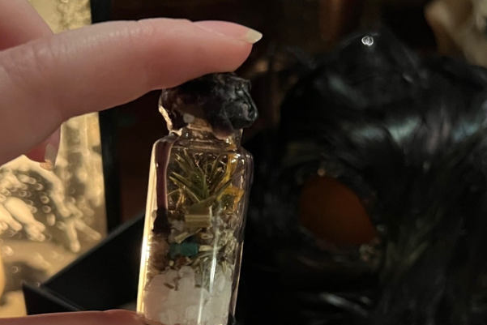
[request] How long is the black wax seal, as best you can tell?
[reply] Around 1.9 centimeters.
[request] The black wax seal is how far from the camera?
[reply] Around 13.4 centimeters.
